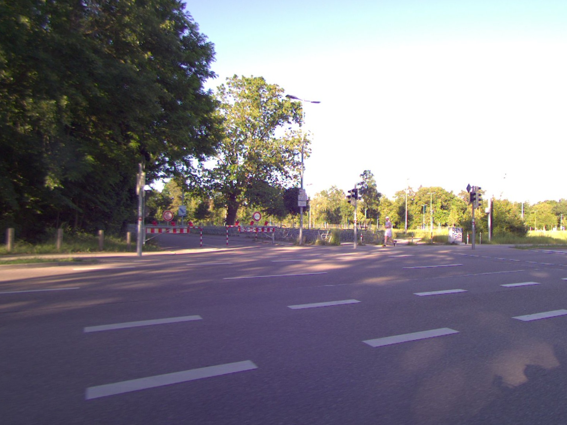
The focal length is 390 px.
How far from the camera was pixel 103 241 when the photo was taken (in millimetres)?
18758

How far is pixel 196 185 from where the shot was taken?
6705 centimetres

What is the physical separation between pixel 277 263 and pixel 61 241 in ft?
32.1

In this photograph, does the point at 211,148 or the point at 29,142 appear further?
the point at 211,148

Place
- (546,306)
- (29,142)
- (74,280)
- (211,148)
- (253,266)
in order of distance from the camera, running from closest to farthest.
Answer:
(546,306)
(74,280)
(253,266)
(29,142)
(211,148)

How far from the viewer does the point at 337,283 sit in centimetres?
878

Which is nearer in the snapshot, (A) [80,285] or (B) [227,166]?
(A) [80,285]

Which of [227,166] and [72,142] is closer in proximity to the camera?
[72,142]

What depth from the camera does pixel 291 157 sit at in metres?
66.0

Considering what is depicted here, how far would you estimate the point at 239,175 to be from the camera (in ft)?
199

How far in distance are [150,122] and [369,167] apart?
69.9 feet

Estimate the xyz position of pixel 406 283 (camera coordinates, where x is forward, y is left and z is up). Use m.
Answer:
(8.76, -2.88, -1.60)

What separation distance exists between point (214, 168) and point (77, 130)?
153ft

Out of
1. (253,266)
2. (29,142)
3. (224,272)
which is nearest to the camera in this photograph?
(224,272)

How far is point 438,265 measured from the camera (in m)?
12.4

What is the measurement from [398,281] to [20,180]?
1851 cm

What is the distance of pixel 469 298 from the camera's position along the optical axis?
733cm

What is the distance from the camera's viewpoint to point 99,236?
17711 mm

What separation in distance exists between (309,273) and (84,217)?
50.6 ft

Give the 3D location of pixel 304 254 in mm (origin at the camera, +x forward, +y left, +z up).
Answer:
(14990, -824, -1590)

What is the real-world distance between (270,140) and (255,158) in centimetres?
578

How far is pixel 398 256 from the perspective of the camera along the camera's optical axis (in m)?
15.4

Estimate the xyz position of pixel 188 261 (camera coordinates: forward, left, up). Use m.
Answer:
(12.23, 2.89, -1.47)
